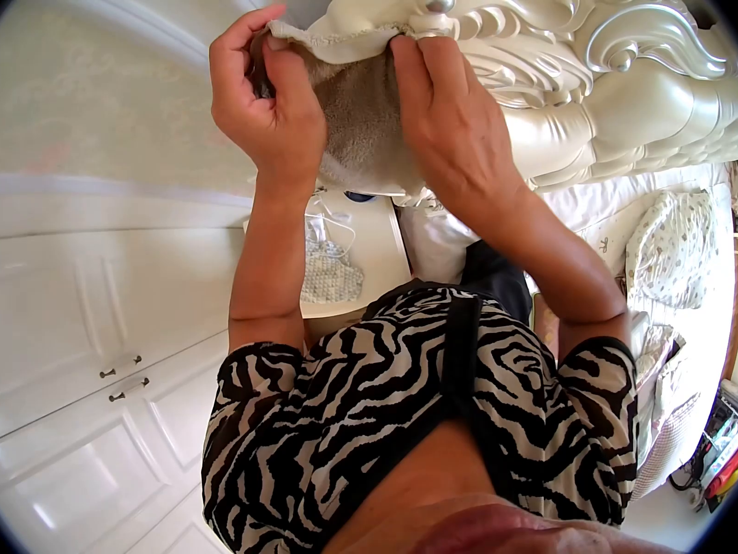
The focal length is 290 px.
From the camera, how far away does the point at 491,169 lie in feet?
0.536

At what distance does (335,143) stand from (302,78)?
13.6cm

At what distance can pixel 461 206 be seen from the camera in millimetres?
189

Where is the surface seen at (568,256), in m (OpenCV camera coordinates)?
(0.177, -0.016, 0.206)

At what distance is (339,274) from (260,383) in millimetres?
664

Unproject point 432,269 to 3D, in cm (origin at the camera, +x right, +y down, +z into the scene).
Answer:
(20.4, -2.4, 90.5)

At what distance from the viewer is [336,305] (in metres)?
0.904

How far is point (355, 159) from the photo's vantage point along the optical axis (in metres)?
0.309

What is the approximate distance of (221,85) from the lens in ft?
0.371

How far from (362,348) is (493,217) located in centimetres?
16.6

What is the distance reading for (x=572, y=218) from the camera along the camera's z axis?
30.46 inches

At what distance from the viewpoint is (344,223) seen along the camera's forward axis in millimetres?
883

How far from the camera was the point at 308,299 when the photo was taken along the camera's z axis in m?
0.925

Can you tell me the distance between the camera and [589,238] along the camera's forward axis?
2.531 feet

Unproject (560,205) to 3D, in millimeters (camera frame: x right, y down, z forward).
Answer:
(642, -232, 772)

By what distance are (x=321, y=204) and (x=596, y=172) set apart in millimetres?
813
